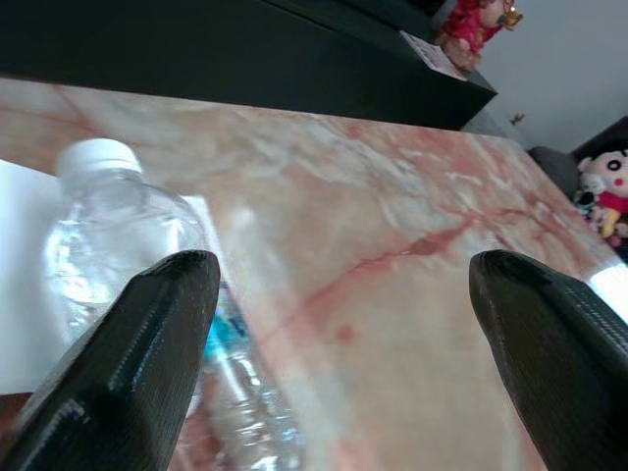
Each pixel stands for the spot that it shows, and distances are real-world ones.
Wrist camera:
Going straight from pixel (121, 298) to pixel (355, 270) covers 19.7 cm.
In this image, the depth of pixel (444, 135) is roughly 51.3 cm.
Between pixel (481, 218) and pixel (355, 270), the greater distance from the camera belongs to pixel (481, 218).
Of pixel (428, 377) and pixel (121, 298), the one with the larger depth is pixel (428, 377).
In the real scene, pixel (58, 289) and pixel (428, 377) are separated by 19.7 cm, point to point.
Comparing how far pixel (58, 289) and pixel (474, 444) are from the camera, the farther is pixel (474, 444).
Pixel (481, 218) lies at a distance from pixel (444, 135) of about 14.2 cm.
